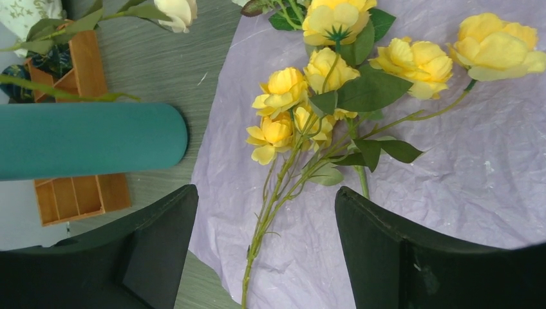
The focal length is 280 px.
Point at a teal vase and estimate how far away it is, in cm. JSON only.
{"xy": [67, 140], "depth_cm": 27.9}
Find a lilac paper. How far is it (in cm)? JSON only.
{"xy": [469, 191], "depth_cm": 23.5}
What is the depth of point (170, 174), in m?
0.440
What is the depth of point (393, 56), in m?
0.214
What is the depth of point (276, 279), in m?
0.348
